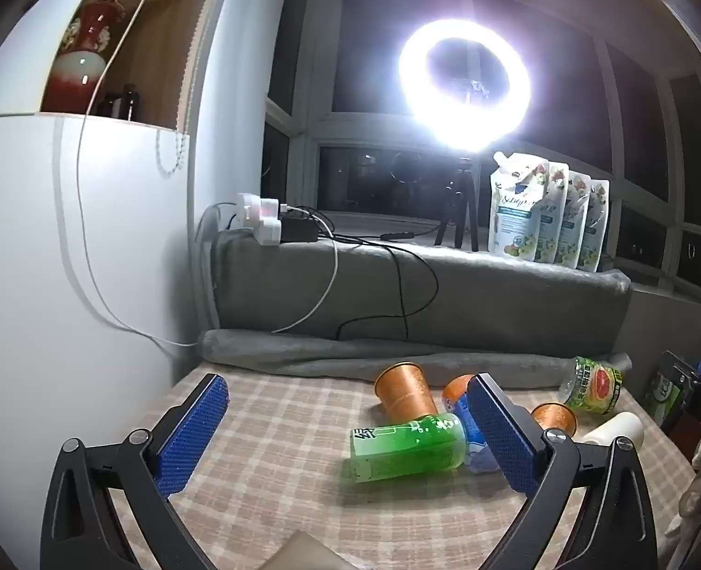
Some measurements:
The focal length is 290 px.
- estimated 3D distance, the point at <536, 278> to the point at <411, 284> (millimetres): 221
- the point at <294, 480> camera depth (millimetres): 243
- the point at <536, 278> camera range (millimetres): 406
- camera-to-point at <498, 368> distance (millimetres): 406
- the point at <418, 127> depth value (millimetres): 1035
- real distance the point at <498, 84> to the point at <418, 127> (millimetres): 657
